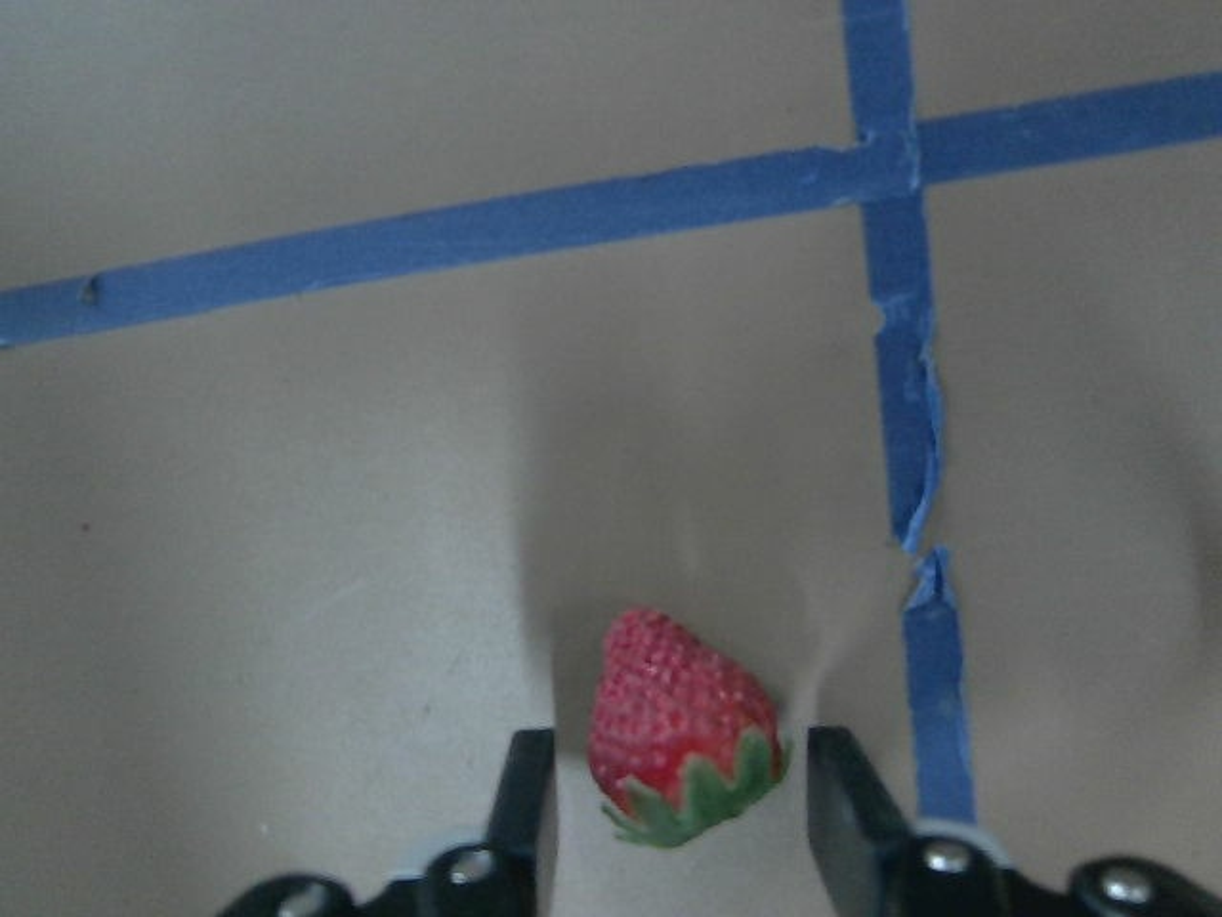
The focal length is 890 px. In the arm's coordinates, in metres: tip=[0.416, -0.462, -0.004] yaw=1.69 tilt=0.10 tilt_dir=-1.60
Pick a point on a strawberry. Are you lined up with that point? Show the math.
Strawberry: pixel (684, 746)
Spot straight below the gripper: (681, 780)
Error right in the image ≈ 0.002 m
Error up in the image ≈ 0.018 m
Image right, in the arm's axes = (cos(yaw), sin(yaw)) = (cos(1.69), sin(1.69)) = (-0.119, 0.993)
Image up, in the arm's axes = (-sin(yaw), cos(yaw)) = (-0.993, -0.119)
Move = error right × image right + error up × image up = 0.002 × (-0.119, 0.993) + 0.018 × (-0.993, -0.119) = (-0.018, 0.000) m
New position = tip + move = (0.416, -0.462) + (-0.018, 0.000) = (0.398, -0.462) m
Distance to move = √((-0.018)² + 0.000²) = 0.018 m
Lined up (within 0.02 m)? 0.018 < 0.02, so yes
